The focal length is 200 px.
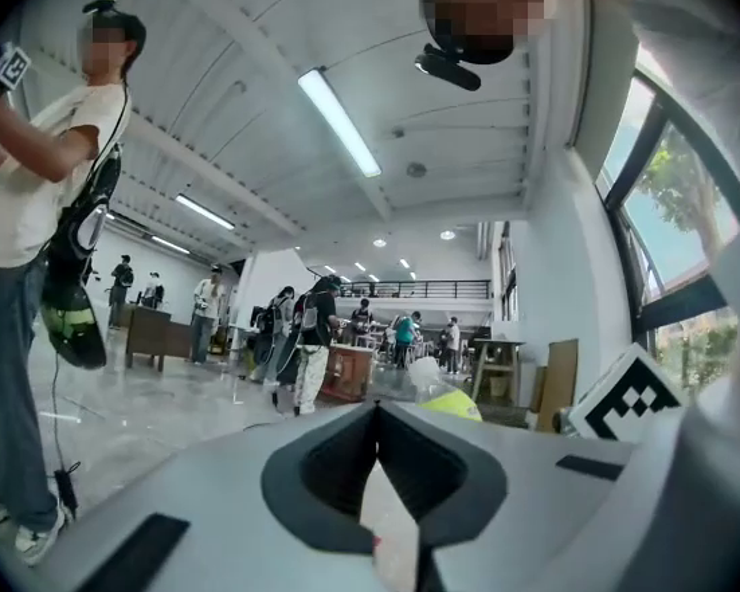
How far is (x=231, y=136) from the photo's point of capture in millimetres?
1780

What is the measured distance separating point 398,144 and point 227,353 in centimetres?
513.1

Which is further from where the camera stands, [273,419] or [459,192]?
[459,192]

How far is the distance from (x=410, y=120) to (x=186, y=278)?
649.2 centimetres

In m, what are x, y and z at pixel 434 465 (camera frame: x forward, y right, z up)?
(0.063, 0.025, -0.066)

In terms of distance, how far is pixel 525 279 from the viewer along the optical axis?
2.52 meters

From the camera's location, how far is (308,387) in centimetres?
175.2

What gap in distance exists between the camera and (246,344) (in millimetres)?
3863

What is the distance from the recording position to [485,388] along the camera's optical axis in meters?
2.75

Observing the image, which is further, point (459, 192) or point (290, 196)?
point (290, 196)

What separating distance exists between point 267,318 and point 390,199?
2460 mm

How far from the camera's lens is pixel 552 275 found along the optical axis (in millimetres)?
1552

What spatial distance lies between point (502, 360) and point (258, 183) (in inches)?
183.19

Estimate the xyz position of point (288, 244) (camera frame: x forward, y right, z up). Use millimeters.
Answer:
(4107, -1752, 1099)

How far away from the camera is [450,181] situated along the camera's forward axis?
2.24 metres

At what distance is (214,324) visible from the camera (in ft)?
10.15

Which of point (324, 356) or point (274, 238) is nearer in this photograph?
point (324, 356)

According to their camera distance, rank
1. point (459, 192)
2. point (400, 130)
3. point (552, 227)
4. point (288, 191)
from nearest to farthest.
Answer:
point (552, 227) < point (400, 130) < point (459, 192) < point (288, 191)

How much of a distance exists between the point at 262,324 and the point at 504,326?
3218 millimetres

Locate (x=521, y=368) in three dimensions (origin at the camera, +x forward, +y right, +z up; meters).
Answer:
(1.865, 1.695, -0.804)

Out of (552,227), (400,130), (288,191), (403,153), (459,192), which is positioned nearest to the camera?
(552,227)

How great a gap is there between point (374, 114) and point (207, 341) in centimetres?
411.6

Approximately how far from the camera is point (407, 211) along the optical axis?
2.86 m
